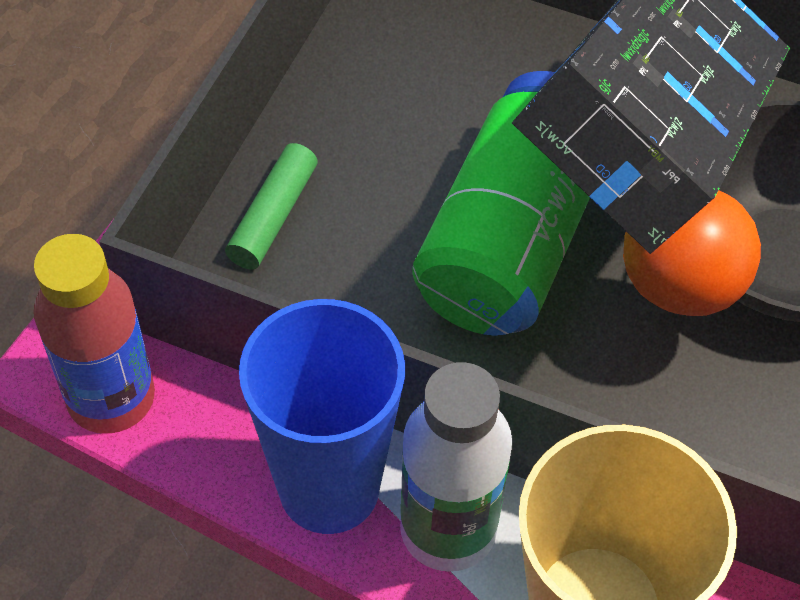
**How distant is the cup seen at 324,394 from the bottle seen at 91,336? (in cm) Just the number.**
10.9

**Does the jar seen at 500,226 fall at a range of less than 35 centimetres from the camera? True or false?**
False.

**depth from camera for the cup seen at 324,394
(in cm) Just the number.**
68.1

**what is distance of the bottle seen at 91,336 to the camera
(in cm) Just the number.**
65.0

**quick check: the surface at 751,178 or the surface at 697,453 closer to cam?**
surface at 697,453

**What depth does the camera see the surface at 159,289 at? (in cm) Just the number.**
70.5

